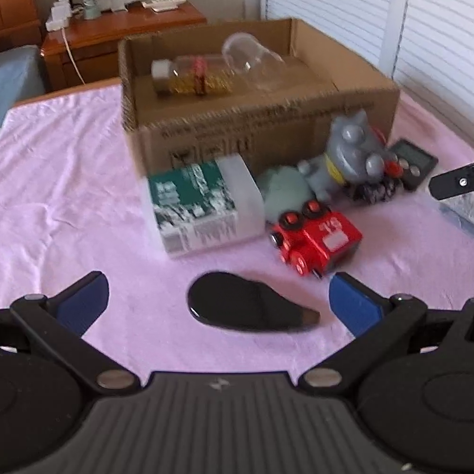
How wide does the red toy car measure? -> 5.5 centimetres
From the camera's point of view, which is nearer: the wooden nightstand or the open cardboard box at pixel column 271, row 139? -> The open cardboard box
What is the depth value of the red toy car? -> 23.5 centimetres
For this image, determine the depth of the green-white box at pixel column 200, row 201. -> 24.4 centimetres
